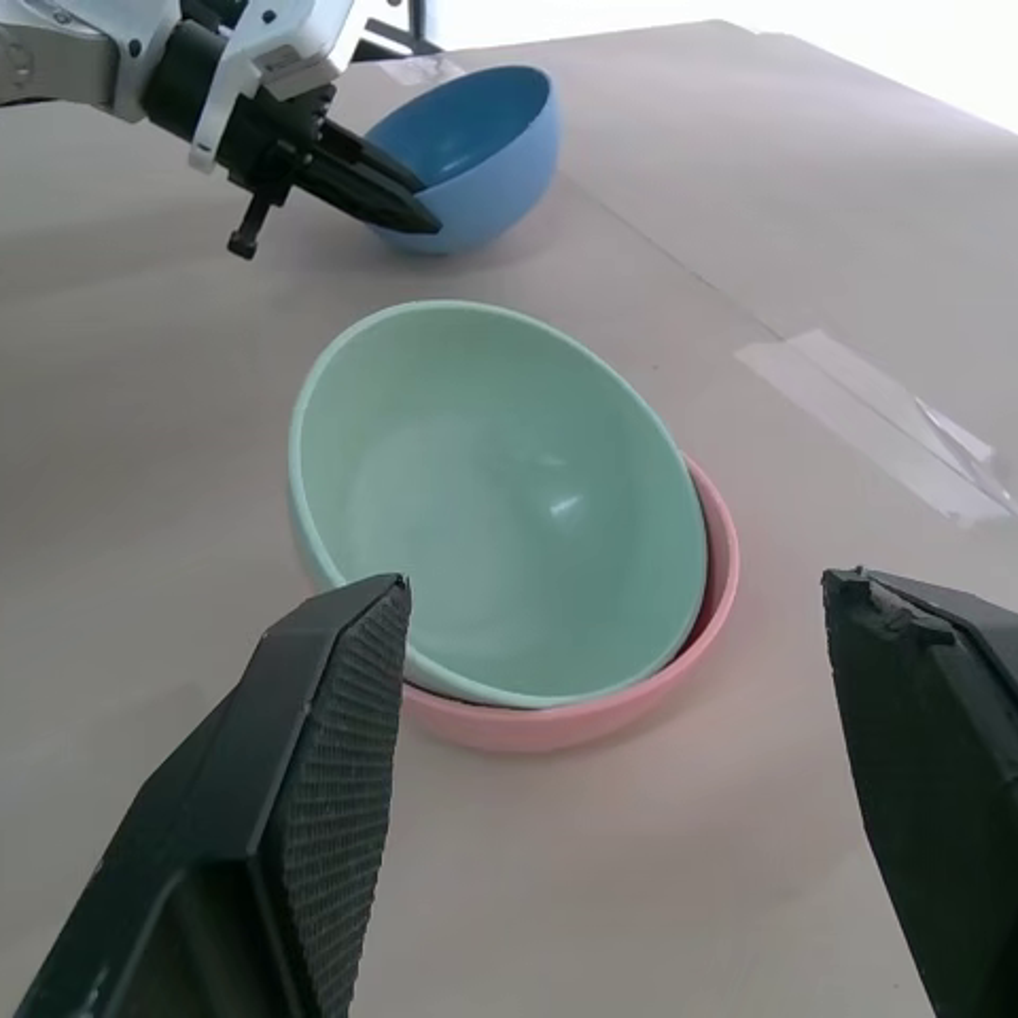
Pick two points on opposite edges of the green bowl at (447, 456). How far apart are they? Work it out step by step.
True size ≈ 13.4 cm
Edge pixels: (336, 340), (652, 671)
Apparent size = √((652 − 336)² + (671 − 340)²) = 458 px
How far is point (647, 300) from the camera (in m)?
0.464
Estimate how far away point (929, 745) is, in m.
0.072
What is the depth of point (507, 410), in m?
0.289
